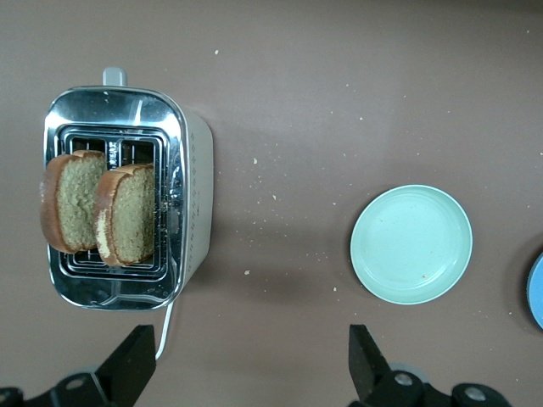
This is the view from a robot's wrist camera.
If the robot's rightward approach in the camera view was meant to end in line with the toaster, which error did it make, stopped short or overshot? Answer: overshot
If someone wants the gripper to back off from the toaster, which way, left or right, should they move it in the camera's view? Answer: right
